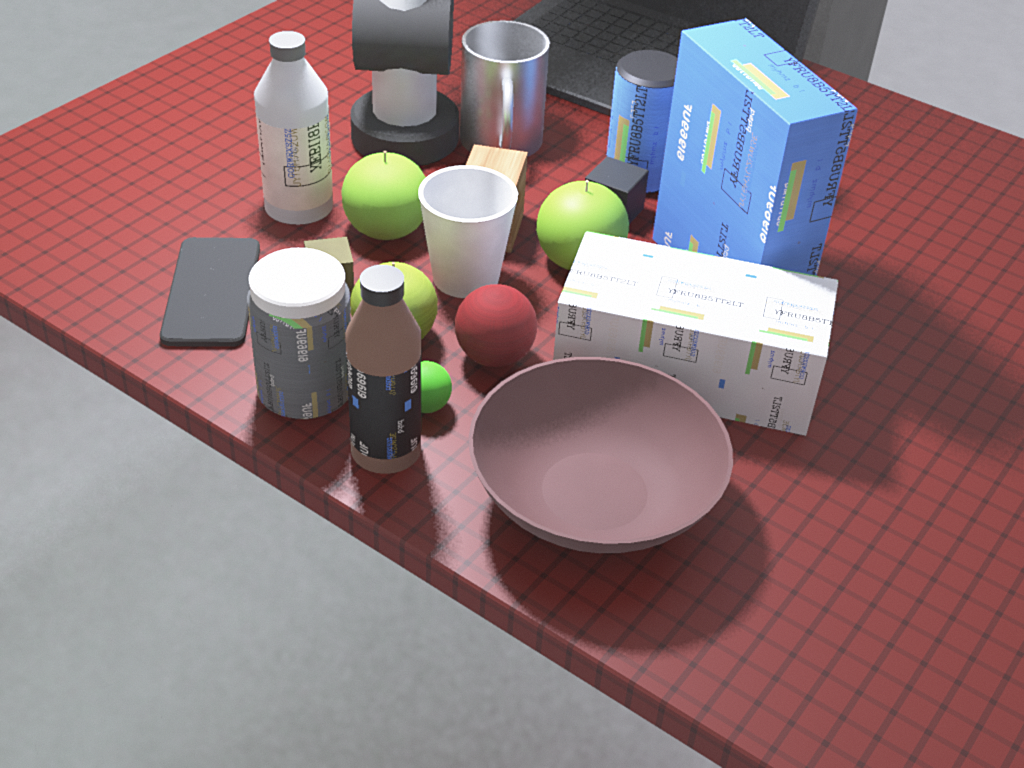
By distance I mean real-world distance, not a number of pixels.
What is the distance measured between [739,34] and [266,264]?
430mm

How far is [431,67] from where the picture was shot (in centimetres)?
125.2

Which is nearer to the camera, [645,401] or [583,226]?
[645,401]

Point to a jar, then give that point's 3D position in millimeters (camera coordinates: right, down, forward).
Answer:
(299, 332), at (-154, -37, 976)

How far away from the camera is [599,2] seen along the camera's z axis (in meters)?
1.56

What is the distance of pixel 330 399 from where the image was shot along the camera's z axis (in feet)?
3.38

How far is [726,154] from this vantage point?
108.7 centimetres

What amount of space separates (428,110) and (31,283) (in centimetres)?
40.5

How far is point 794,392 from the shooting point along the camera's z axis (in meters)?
1.03

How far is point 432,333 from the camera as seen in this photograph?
1.12m

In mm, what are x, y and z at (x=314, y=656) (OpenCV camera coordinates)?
(-288, 397, 1959)

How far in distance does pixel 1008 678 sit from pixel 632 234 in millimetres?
533

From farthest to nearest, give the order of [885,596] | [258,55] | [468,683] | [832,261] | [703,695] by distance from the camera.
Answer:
[468,683], [258,55], [832,261], [885,596], [703,695]

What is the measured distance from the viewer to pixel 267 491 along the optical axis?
219.7 centimetres

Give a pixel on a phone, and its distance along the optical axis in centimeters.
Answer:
[210, 292], 113.9 centimeters

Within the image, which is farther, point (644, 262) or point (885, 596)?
point (644, 262)

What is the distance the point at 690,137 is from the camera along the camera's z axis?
113.1 cm

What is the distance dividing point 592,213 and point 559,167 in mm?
189

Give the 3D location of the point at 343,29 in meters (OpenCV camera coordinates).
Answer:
(-0.190, -0.399, 1.512)
